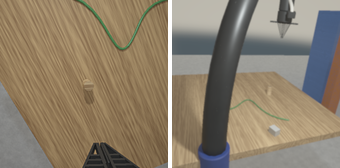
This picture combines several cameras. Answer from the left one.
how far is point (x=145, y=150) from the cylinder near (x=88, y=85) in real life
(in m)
0.299 m
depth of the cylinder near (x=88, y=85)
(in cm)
34.3 cm
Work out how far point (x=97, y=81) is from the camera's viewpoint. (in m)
0.392 m
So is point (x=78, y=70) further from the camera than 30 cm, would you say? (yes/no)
yes
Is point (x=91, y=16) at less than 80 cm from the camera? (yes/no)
yes
